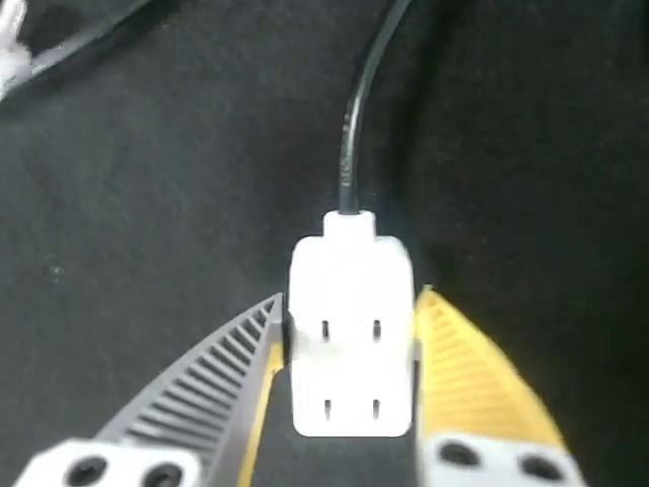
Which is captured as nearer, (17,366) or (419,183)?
(419,183)

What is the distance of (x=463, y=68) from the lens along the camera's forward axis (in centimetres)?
11.7

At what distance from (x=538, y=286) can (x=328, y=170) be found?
64 mm

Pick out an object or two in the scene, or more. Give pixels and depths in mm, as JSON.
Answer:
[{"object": "white outlet socket", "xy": [353, 336], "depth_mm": 106}]

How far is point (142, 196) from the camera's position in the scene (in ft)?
0.44

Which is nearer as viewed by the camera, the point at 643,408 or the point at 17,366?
the point at 643,408

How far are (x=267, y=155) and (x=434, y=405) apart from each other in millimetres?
76

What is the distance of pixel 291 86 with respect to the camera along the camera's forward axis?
0.405 feet

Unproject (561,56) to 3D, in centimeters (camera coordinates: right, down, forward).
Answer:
(6.1, -4.5, 11.4)

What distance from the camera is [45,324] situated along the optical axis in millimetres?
143

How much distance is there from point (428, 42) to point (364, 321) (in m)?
0.07

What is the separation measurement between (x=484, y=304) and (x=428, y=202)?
0.03 m

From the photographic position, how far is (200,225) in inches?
5.20

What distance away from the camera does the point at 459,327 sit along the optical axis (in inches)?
3.98

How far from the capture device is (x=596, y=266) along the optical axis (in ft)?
0.40

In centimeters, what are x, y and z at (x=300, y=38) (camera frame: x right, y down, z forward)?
(-0.3, -5.2, 12.1)

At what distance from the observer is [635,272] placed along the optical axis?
12.0 centimetres
